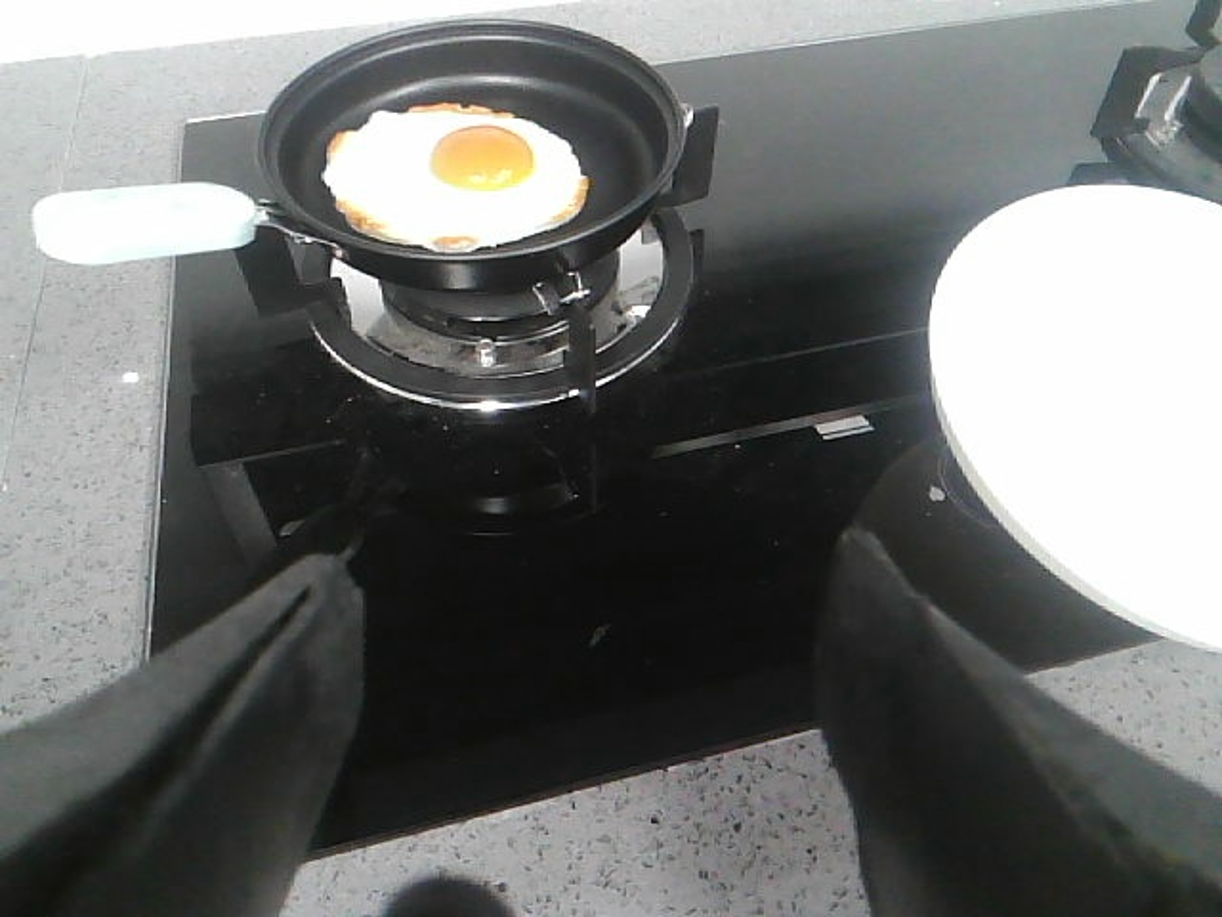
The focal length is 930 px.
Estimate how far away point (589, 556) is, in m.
0.34
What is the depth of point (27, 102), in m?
0.55
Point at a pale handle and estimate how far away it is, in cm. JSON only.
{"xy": [134, 218], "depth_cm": 28.7}
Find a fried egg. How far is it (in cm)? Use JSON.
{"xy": [461, 172], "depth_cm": 36.7}
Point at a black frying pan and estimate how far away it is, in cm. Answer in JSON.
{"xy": [631, 115], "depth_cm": 39.7}
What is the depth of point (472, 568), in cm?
33.4
